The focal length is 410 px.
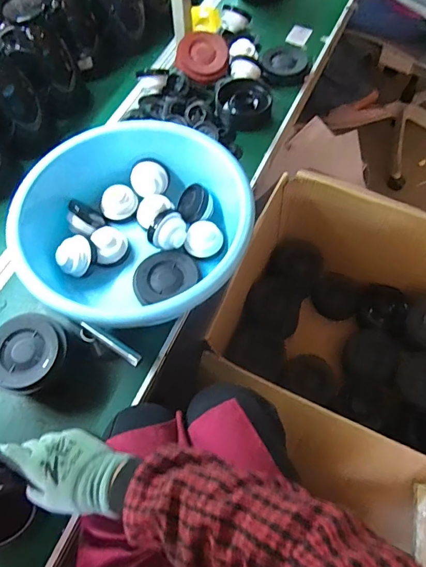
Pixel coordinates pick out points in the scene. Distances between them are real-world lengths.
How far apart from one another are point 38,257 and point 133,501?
1.560 ft

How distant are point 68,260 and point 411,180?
4.882 ft

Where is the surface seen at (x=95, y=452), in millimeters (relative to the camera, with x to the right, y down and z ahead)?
(-132, 190, 465)

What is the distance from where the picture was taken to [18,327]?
636 millimetres

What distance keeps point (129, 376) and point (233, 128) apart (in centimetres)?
56.1

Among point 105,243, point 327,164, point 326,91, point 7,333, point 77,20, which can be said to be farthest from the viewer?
point 326,91

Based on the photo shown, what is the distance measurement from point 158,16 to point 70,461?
36.48 inches

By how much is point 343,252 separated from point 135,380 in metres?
0.657

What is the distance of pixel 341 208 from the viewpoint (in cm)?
91.8

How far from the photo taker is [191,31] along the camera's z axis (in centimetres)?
90.3

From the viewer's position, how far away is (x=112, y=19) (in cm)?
87.1

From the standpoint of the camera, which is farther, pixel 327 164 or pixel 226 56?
pixel 327 164

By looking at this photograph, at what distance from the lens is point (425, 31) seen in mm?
1133

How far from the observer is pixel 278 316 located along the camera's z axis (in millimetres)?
1014

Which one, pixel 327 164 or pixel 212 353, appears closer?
pixel 212 353

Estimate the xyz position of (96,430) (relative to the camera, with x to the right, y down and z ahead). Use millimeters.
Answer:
(-185, 233, 653)

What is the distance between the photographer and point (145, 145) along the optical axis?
2.502 ft

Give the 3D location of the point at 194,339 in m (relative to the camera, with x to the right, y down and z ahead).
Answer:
(-0.039, 0.116, 0.862)

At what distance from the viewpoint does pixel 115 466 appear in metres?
0.443

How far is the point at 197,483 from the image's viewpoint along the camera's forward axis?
0.375 m

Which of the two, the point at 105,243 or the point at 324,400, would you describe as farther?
the point at 324,400

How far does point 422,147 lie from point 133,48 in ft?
4.058

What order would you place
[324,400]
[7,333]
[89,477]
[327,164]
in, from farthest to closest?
[327,164], [324,400], [7,333], [89,477]
